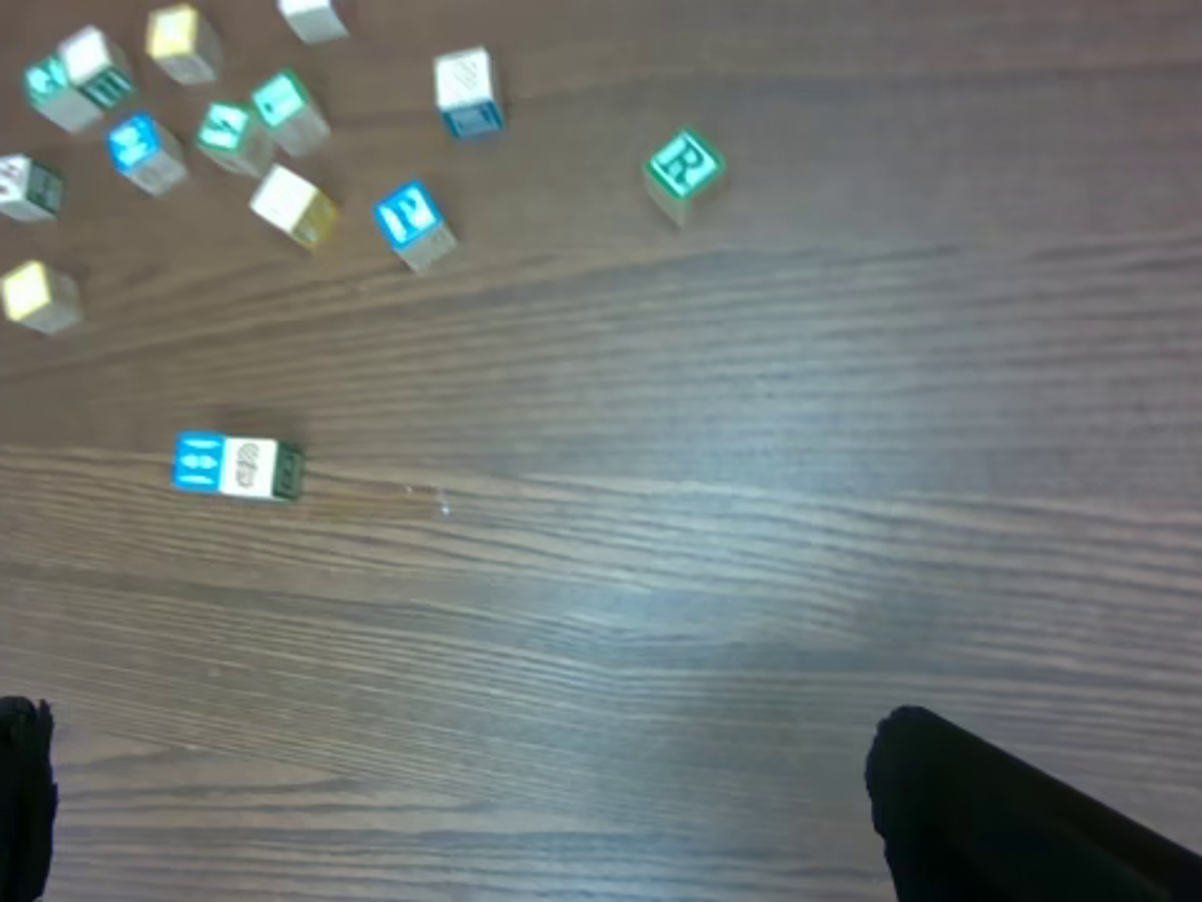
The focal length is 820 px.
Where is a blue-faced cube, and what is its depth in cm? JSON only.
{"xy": [409, 221], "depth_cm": 42.9}
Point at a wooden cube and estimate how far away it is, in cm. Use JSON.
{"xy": [36, 289], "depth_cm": 49.3}
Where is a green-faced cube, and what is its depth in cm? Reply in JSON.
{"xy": [687, 164], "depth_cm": 39.1}
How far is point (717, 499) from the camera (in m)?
0.391
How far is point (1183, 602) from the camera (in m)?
0.332
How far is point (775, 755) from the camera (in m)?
0.365
